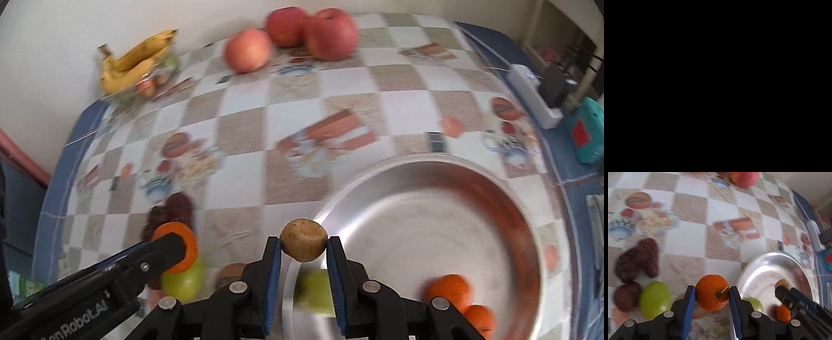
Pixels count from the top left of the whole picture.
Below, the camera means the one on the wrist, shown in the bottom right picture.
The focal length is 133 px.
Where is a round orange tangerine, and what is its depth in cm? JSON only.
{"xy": [712, 292], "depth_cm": 11.1}
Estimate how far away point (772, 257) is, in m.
0.221
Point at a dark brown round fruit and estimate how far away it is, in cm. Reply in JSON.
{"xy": [626, 296], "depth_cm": 12.5}
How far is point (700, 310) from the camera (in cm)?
17.5
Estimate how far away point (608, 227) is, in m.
0.164
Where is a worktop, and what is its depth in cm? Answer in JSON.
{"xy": [686, 193], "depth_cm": 23.1}
